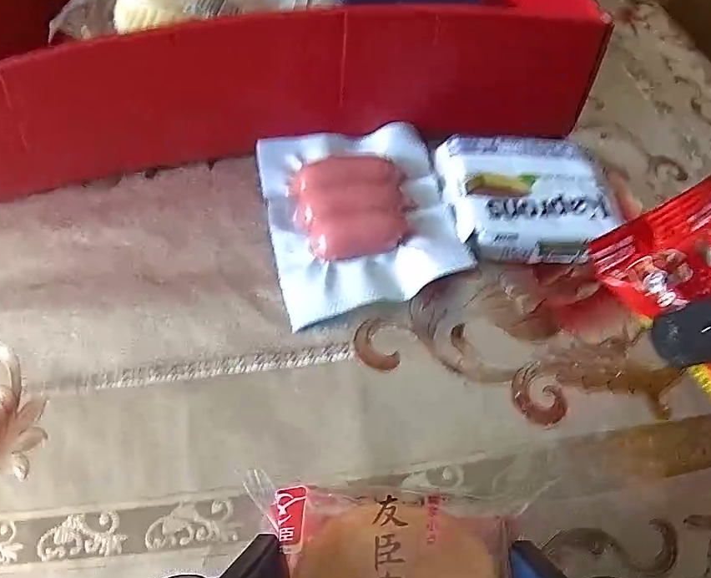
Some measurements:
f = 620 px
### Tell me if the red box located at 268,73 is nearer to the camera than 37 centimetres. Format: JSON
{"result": true}

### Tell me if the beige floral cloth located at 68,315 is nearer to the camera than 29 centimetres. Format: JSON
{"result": true}

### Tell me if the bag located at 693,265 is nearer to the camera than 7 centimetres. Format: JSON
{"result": false}

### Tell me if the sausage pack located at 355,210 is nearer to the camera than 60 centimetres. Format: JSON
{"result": true}

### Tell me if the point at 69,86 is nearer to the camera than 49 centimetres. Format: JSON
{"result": true}

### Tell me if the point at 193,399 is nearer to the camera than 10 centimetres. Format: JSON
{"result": false}

